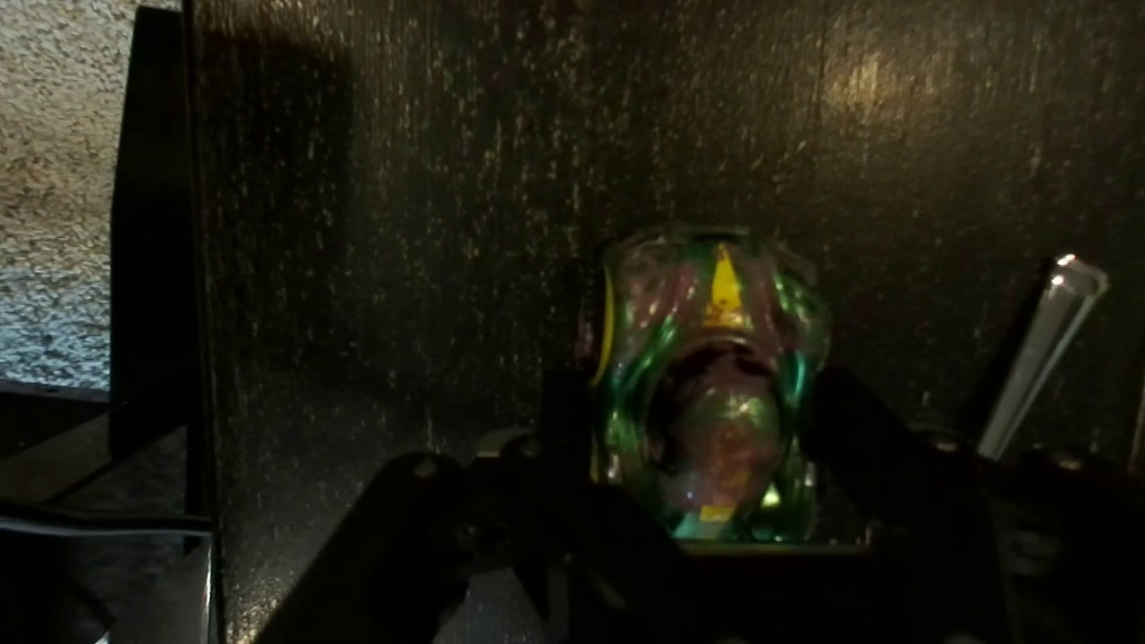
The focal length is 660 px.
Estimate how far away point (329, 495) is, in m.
0.180
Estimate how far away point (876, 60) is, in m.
0.172
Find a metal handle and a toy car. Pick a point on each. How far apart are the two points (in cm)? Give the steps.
Metal handle: pixel (1041, 357), depth ≈ 18.8 cm
Toy car: pixel (715, 295), depth ≈ 15.2 cm
Offset across the image ≈ 10.2 cm
Depth offset = 18.8 - 15.2 = 3.6 cm
Total distance = √(offset across the image² + depth offset²) = √(10.2² + 3.6²) = 10.8 cm
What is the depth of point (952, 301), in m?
0.185
